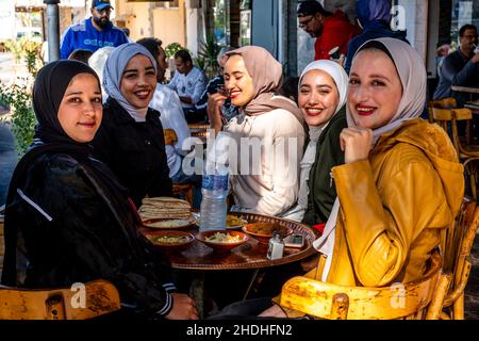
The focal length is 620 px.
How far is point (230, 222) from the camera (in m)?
3.21
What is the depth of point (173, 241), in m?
2.85
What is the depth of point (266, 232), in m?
2.98
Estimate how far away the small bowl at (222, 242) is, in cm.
272.5
